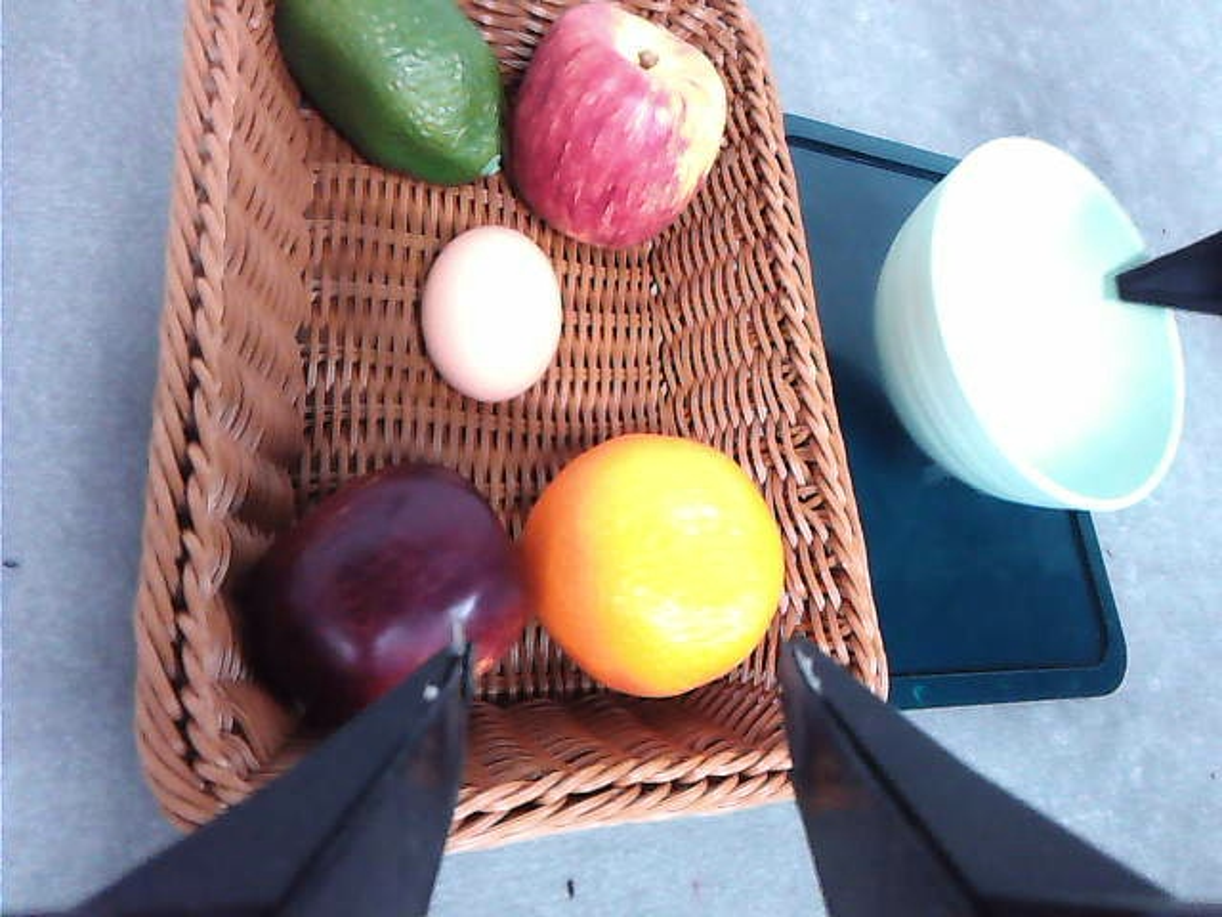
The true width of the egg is 4.3 centimetres.
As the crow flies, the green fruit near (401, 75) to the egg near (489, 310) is 7.7 centimetres.
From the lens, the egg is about 26.6 centimetres away.
